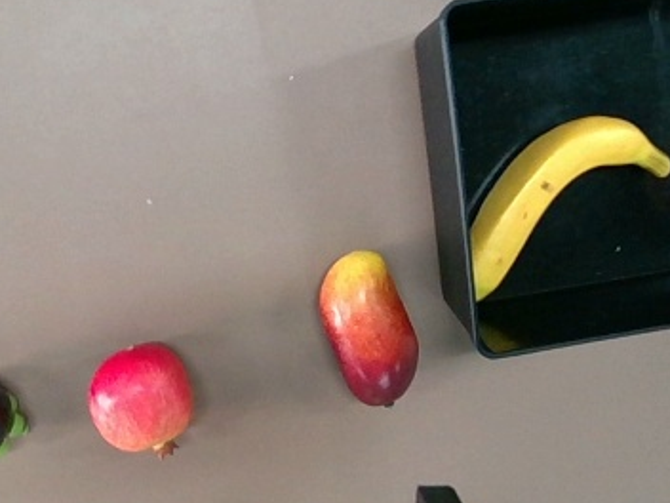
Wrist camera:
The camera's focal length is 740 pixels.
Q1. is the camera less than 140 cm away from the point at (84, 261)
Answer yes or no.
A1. Yes.

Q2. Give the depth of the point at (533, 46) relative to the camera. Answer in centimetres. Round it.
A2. About 59 cm.

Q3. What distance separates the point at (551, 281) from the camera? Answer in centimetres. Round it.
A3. About 63 cm.

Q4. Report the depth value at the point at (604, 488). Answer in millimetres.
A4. About 673 mm.

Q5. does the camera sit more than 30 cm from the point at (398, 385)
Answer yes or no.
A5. Yes.

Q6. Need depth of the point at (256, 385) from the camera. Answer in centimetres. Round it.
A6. About 60 cm.

